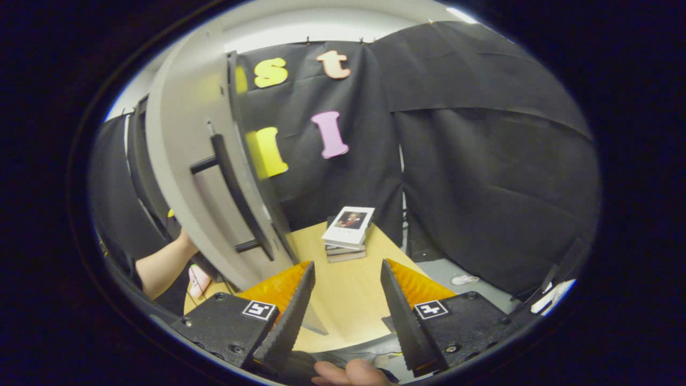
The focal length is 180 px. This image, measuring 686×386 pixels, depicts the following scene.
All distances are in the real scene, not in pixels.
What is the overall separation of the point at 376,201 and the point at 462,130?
783 millimetres

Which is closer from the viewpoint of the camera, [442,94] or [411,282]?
[411,282]

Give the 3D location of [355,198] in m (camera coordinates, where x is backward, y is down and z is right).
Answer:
(-1.158, -0.086, 0.114)

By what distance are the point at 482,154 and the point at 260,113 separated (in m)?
1.219

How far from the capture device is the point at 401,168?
1.180 meters

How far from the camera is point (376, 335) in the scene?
37.9 cm

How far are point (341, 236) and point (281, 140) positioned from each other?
0.694m

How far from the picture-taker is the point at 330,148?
0.982 meters

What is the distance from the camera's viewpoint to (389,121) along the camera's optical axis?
3.319 feet

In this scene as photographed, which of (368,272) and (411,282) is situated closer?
(411,282)

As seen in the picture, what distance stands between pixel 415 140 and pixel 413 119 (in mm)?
157

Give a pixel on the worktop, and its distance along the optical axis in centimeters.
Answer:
[343,300], 52.8 centimeters

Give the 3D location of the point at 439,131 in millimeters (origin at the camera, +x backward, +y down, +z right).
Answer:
(-777, -493, 566)

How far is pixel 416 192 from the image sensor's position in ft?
3.836

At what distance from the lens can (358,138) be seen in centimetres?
102.1

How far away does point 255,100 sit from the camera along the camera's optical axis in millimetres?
756

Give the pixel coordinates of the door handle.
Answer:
(236, 198)

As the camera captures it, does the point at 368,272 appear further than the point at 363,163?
No

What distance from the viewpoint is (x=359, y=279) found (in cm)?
60.0
